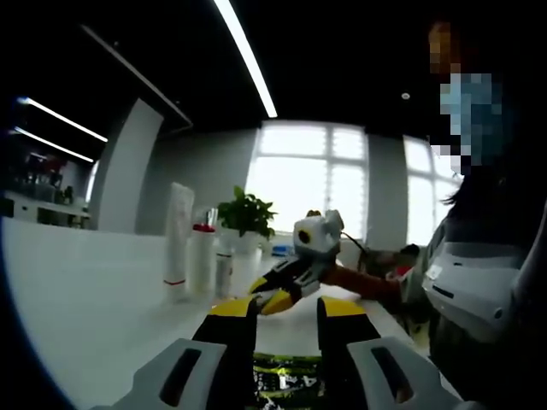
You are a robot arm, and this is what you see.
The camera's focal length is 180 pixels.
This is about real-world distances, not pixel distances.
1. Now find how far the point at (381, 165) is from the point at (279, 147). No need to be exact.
My estimate is 1.6 metres.
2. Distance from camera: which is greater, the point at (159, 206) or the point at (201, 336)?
The point at (159, 206), I'd say.
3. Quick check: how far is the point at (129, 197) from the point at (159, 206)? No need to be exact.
The distance is about 0.8 metres.
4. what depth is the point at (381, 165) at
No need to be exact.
Depth: 2.3 metres.
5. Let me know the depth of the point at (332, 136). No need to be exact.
I'd estimate 2.5 metres.
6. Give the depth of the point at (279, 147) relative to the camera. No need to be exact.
Roughly 2.6 metres.
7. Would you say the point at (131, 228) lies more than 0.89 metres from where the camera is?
Yes.
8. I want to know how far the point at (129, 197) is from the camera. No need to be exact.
Approximately 2.0 metres.
